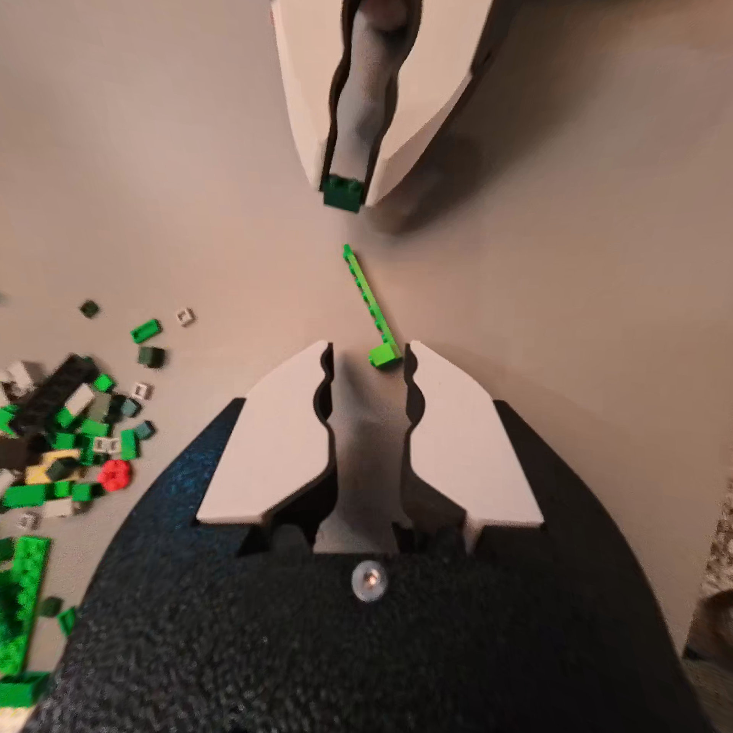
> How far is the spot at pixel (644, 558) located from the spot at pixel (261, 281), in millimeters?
That's roughly 217 millimeters.
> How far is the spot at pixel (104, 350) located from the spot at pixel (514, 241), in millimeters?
That's roughly 230 millimeters.
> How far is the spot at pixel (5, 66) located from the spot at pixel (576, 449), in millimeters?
That's roughly 436 millimeters.
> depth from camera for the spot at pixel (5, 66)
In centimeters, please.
The camera is 21.8 centimeters from the spot at pixel (5, 66).
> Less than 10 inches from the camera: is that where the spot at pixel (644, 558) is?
yes
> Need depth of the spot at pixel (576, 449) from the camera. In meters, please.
0.135 meters, roughly.
